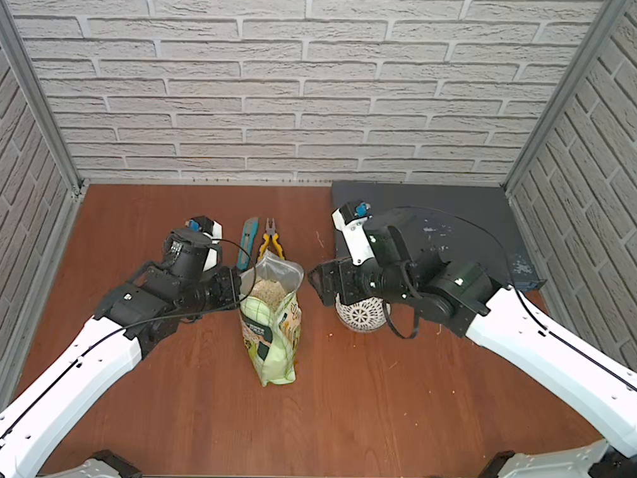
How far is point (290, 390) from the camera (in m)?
0.886
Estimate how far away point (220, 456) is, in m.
0.809
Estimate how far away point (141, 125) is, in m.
1.129
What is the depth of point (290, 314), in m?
0.830
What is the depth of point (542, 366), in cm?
46.8
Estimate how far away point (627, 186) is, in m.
0.860
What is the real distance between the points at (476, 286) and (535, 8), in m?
0.702
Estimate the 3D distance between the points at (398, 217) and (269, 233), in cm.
56.8
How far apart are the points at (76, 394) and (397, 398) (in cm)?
62.6
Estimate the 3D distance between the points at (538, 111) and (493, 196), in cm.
25.7
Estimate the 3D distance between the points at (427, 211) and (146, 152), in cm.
72.8
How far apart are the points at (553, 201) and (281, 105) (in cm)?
68.6
